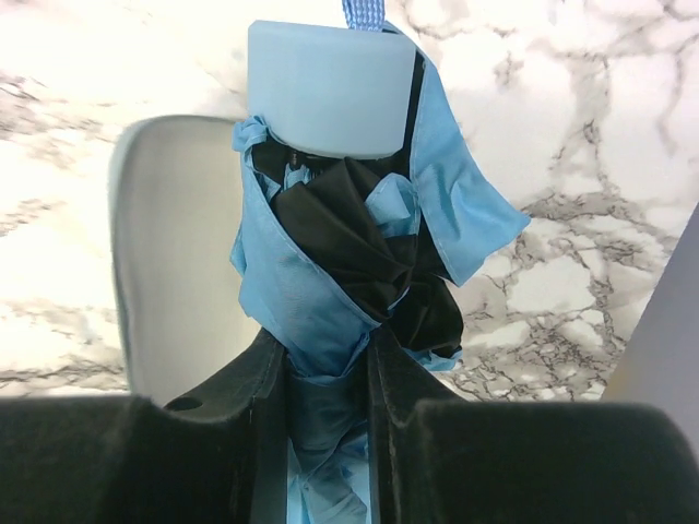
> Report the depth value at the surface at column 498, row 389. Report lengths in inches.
11.5 in.
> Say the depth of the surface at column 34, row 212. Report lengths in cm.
About 22.5 cm from the camera.
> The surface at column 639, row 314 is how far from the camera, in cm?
28.2 cm from the camera.
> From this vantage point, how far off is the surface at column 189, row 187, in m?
Maybe 0.199 m.
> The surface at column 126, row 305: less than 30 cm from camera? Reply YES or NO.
YES
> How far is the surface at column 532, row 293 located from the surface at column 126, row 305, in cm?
It comes to 23.2 cm.
